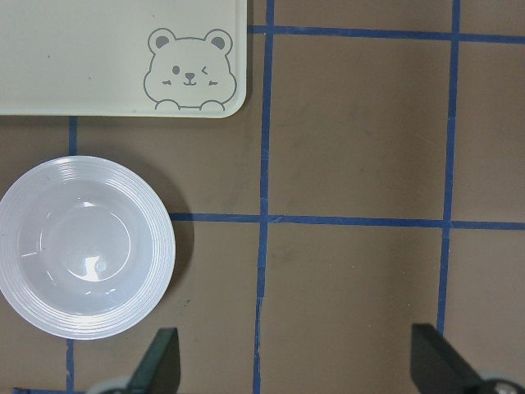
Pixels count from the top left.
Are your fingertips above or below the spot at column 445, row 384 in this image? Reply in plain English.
In the image, the fingertips are above the spot at column 445, row 384.
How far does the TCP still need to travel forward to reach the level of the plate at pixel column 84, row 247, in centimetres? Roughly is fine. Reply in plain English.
The gripper's remaining advance to be level with the plate at pixel column 84, row 247 is 32cm.
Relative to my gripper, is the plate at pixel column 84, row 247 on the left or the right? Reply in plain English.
The lateral correction needed for the plate at pixel column 84, row 247 is to the left.
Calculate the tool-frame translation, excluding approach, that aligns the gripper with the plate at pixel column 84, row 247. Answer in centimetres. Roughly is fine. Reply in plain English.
The sideways and vertical offset from the gripper's axis to the plate at pixel column 84, row 247 is 24cm to the left and 4cm down.
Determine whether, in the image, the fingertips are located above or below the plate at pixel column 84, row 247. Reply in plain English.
The fingertips appear below the plate at pixel column 84, row 247 in the image.
